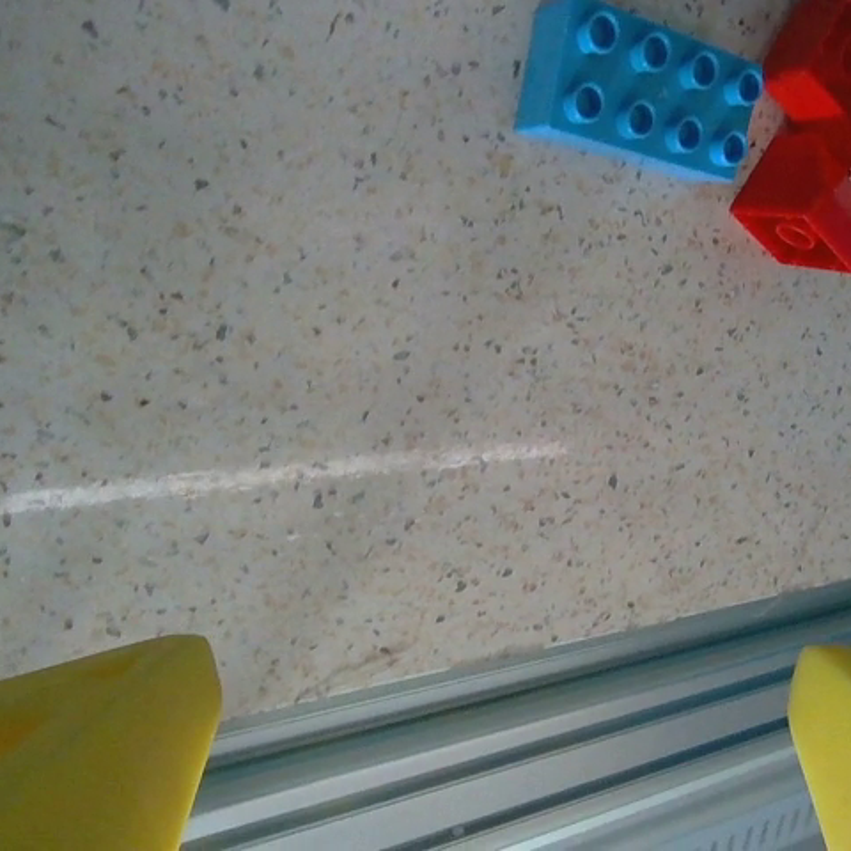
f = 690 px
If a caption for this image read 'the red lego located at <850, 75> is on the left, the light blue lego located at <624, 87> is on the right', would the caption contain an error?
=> Yes
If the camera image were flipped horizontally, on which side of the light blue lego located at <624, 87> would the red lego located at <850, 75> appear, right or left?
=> Left
